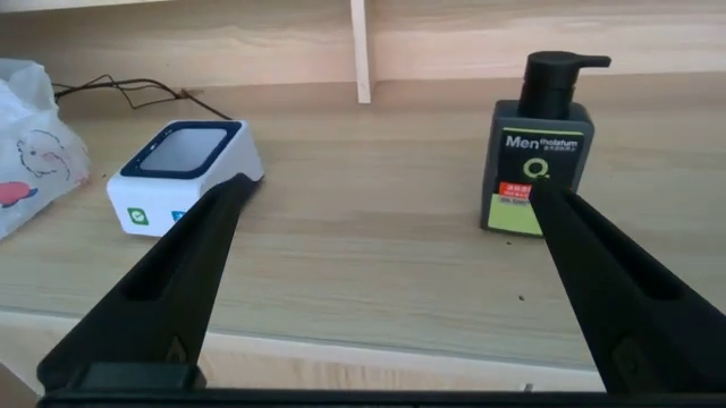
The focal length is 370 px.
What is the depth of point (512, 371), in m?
0.23
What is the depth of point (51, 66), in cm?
72.3
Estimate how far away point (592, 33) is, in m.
0.54
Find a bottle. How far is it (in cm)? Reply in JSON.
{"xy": [542, 128], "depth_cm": 24.8}
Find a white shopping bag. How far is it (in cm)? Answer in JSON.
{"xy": [43, 153], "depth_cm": 39.3}
